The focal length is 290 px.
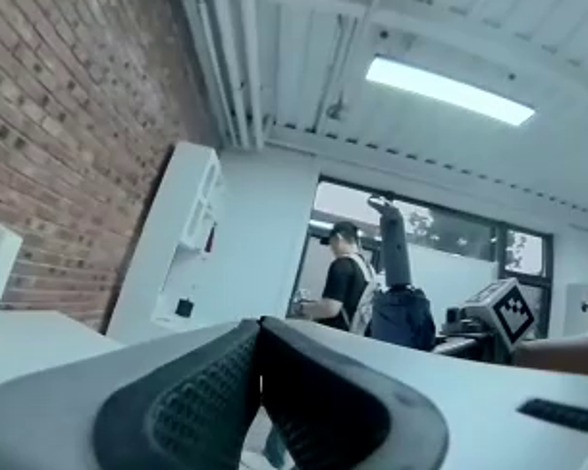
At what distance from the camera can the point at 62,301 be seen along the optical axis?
3.810ft

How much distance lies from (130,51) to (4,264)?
1.10m

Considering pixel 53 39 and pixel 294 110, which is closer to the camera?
pixel 53 39

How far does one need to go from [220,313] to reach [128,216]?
160.7 centimetres

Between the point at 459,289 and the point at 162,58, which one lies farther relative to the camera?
the point at 459,289

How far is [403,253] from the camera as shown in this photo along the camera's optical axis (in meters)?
0.37

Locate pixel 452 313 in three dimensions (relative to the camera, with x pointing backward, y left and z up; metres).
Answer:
(-0.393, -0.218, -0.112)

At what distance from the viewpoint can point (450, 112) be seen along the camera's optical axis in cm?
242.2

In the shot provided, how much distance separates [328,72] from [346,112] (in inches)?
19.16

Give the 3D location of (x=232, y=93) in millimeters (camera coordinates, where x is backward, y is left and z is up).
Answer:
(-2189, 497, 1174)

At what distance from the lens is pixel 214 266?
296.0 centimetres

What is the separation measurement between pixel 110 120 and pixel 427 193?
346.4 centimetres

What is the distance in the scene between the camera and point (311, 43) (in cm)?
196.6

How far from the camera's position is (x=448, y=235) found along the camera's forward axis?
11.777ft

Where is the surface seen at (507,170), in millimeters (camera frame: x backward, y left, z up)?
(-3078, -2549, 656)

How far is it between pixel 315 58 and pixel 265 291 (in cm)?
225.4

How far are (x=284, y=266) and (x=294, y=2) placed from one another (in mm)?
2393

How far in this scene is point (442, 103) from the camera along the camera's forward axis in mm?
2318

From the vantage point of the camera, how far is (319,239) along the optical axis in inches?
136.69

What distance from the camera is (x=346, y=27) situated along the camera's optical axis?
175.2 cm

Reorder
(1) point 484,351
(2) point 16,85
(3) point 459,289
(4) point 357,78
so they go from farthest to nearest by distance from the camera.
1. (3) point 459,289
2. (4) point 357,78
3. (2) point 16,85
4. (1) point 484,351

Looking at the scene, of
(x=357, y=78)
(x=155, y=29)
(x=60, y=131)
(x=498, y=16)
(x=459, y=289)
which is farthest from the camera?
(x=459, y=289)

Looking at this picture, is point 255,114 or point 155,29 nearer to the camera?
point 155,29
